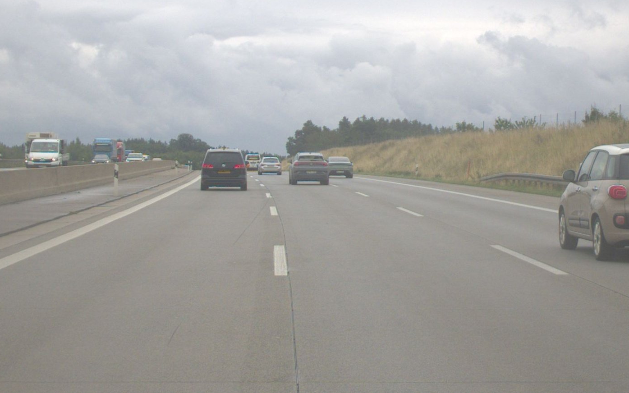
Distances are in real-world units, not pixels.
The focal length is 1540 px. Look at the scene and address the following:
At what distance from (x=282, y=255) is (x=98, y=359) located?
1165cm

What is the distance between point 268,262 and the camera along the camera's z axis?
70.0ft

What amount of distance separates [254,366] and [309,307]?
4262 millimetres

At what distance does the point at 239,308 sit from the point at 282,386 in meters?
5.01

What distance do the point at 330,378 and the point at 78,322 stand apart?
4.02 metres

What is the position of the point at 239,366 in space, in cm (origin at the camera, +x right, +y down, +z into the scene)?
(-53, 119, 1093)

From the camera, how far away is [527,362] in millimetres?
11354

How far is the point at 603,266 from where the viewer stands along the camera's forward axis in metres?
21.1

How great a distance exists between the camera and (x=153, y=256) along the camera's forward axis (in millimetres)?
22485

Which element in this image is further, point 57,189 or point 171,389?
point 57,189

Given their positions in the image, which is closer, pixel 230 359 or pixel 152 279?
pixel 230 359

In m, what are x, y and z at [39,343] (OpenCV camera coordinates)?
(-2.19, 1.16, 12.35)

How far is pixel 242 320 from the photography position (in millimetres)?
14108

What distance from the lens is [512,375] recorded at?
420 inches

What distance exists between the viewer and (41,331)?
13135mm

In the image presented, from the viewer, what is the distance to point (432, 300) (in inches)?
632

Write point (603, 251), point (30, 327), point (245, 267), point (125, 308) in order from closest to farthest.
point (30, 327)
point (125, 308)
point (245, 267)
point (603, 251)

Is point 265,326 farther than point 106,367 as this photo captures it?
Yes

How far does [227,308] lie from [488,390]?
5398mm

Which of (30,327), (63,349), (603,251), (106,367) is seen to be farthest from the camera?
(603,251)

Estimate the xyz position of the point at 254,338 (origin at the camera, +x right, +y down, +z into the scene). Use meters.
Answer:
(-0.49, 1.16, 12.67)

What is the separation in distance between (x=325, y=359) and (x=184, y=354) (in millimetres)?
1094

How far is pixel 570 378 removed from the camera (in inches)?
418
